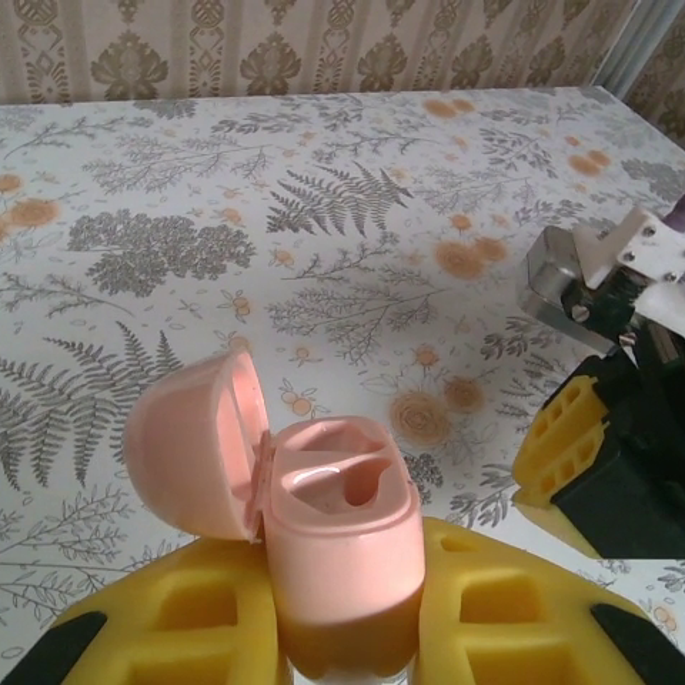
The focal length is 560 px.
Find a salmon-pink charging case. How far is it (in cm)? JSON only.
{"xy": [327, 485], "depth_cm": 7.8}
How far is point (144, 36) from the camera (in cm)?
48.9
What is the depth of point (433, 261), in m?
0.469
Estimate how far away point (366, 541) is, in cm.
6.2
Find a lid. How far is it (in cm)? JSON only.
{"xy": [197, 428], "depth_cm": 6.4}
